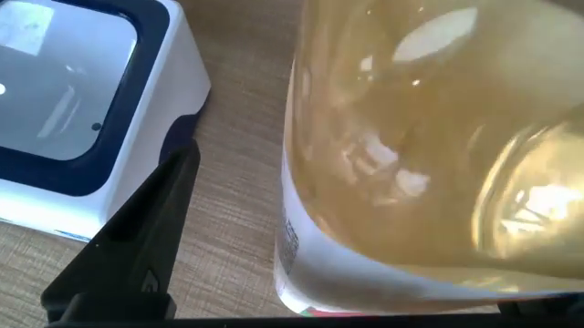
What's the camera depth reading for point x=94, y=219 in millimetres? Return JSON.
Answer: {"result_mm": 116}
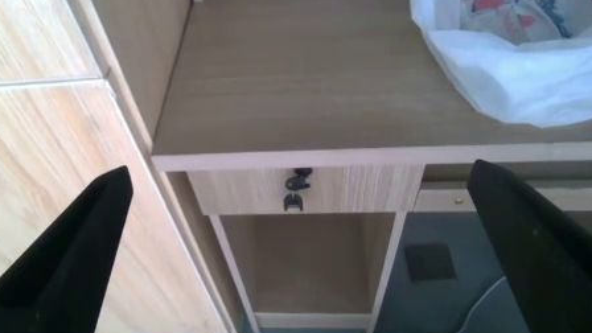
What's the camera depth reading for the counter seen at x=296, y=95 in millimetres? Return JSON.
Answer: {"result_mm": 476}
